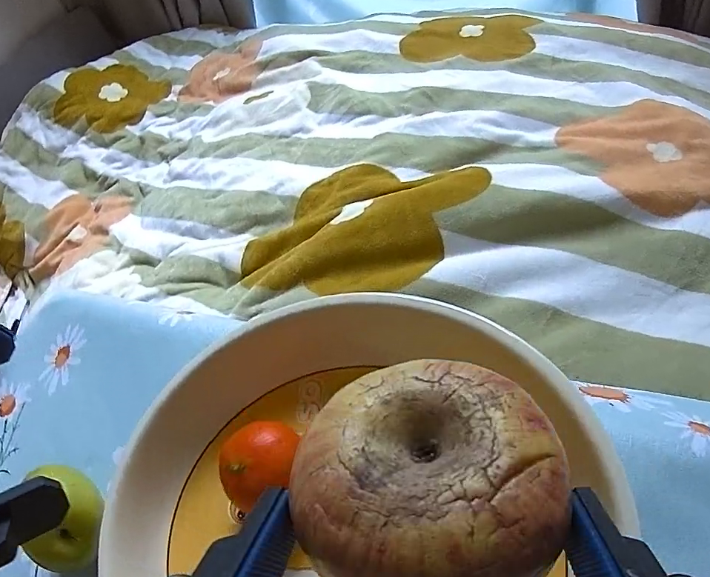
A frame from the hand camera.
- How far is the spot at pixel 339,538 from me, looking through this camera?
A: 0.148m B: 0.083m
- B
- Tell me the distance between the camera and the spot at pixel 608,365.
A: 0.349m B: 0.751m
- A
- Tell me how far it is between the cream bowl located at 144,466 and the wrinkled brownish apple located at 429,495.
A: 0.033m B: 0.143m C: 0.016m D: 0.069m
- B
- What's the depth to the cream bowl located at 144,466?
A: 0.171m B: 0.302m
- A
- how much behind the wrinkled brownish apple located at 429,495 is the spot at pixel 381,77
A: 0.679m B: 2.617m C: 5.138m D: 1.333m
- A
- Out of the spot at pixel 534,169 and the spot at pixel 664,38, which one is the farther away?
A: the spot at pixel 534,169 B: the spot at pixel 664,38
- B
